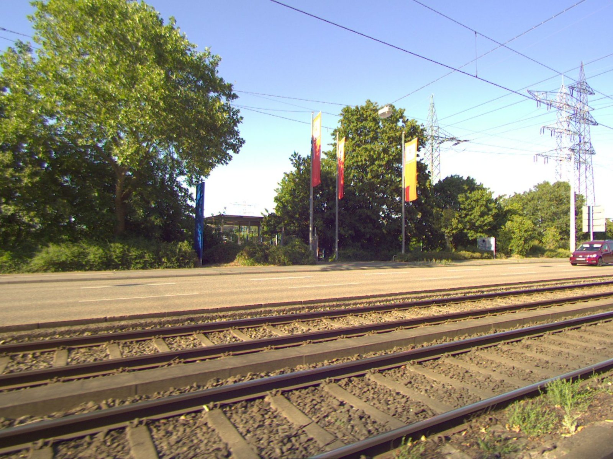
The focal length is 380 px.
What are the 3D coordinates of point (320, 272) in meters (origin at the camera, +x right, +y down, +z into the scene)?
(0.68, 2.05, 18.79)

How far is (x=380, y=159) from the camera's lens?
33.1m

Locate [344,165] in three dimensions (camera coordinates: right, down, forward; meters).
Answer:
(3.47, -5.64, 34.79)

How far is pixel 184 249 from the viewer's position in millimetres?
20849

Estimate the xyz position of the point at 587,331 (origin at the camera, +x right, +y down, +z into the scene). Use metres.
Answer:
(5.16, 1.80, 6.95)

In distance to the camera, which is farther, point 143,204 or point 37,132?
point 143,204

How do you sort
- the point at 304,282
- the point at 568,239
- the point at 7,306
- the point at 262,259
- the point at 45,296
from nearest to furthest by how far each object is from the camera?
the point at 7,306, the point at 45,296, the point at 304,282, the point at 262,259, the point at 568,239

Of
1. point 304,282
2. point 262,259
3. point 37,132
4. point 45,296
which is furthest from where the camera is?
point 262,259

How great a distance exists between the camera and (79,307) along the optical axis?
861cm

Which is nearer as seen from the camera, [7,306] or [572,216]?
[7,306]

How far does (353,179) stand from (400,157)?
15.9 feet

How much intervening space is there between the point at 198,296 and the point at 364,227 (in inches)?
932

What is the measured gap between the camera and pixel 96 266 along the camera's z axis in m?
18.4

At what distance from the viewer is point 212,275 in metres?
17.2

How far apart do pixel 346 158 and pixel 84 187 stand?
20833 millimetres

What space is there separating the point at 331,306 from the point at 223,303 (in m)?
2.61

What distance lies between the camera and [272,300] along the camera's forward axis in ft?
31.6

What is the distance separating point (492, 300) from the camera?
35.2 ft

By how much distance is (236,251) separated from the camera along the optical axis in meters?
23.4

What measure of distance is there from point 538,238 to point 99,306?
5492 centimetres

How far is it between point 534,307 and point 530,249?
36.8 meters

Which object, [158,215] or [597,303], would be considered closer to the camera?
[597,303]

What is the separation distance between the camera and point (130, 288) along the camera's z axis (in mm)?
12450
